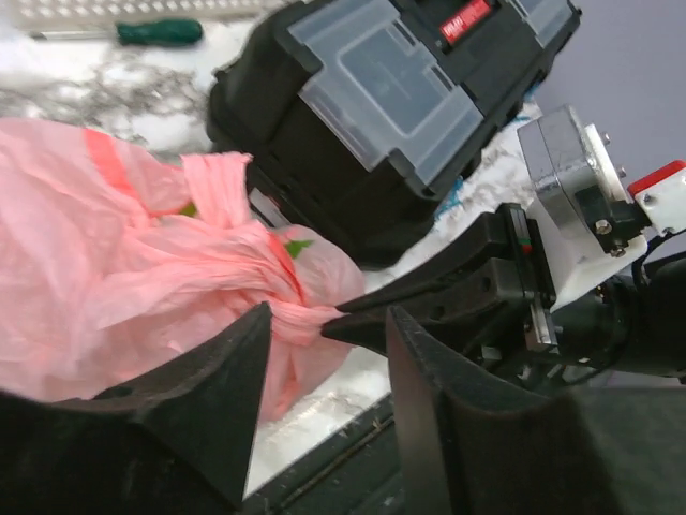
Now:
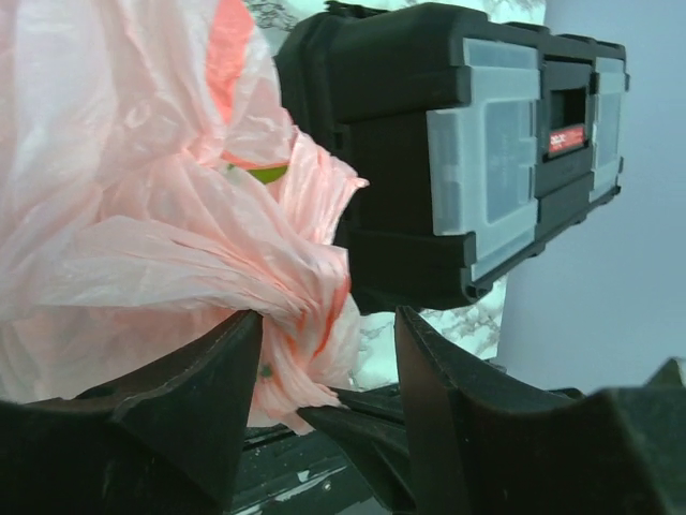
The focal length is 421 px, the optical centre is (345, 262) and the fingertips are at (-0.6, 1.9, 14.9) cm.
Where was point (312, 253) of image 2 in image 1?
[234, 234]
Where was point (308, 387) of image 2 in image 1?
[308, 313]
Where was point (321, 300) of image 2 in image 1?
[264, 257]
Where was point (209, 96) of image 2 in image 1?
[117, 191]
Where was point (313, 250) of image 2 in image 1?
[234, 231]
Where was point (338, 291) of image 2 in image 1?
[270, 245]
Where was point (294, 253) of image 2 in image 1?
[223, 240]
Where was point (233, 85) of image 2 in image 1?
[125, 177]
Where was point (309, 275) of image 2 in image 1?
[242, 247]
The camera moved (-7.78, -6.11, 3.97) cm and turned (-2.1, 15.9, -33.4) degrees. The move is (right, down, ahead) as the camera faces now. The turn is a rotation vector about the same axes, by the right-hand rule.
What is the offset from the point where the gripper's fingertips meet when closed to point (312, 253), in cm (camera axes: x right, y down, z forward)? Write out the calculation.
Same point in image 1: (234, 234)
Lens distortion: small
Without the rotation = (234, 234) rotated by (2.1, -15.9, 33.4) degrees = (146, 116)
Disparity in x = 146 - 312 = -166 px
Pixels from centre = 146 - 345 = -199 px
Depth = (focal length * move right - pixels from centre * move ahead) / disparity = (421 * (-7.78) - (-199) * 3.97) / (-166) = (-3275.38 - (-790.03)) / (-166) = -2485.35 / (-166) = 15.0 cm
Right of the camera = (x - centre x) * depth / focal length = (312 - 345) * 15.0 / 421 = -1.2 cm
Down from the camera = (y - centre y) * depth / focal length = (253 - 262) * 15.0 / 421 = -0.3 cm
From the fingertips = (right, down, depth) - fingertips = (-1.2, -0.3, 15.0) - (-0.6, 1.9, 14.9) = (-0.6, -2.2, 0.1) cm
Between the fingers? no
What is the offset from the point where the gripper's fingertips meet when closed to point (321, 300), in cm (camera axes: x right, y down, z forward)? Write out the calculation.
Same point in image 1: (264, 257)
Lens distortion: small
Without the rotation = (264, 257) rotated by (2.1, -15.9, 33.4) degrees = (162, 158)
Disparity in x = 162 - 321 = -159 px
Pixels from centre = 162 - 345 = -183 px
Depth = (focal length * move right - pixels from centre * move ahead) / disparity = (421 * (-7.78) - (-183) * 3.97) / (-159) = (-3275.38 - (-726.51)) / (-159) = -2548.87 / (-159) = 16.0 cm
Right of the camera = (x - centre x) * depth / focal length = (321 - 345) * 16.0 / 421 = -0.9 cm
Down from the camera = (y - centre y) * depth / focal length = (300 - 262) * 16.0 / 421 = 1.4 cm
From the fingertips = (right, down, depth) - fingertips = (-0.9, 1.4, 16.0) - (-0.6, 1.9, 14.9) = (-0.3, -0.5, 1.1) cm
Between the fingers? maybe
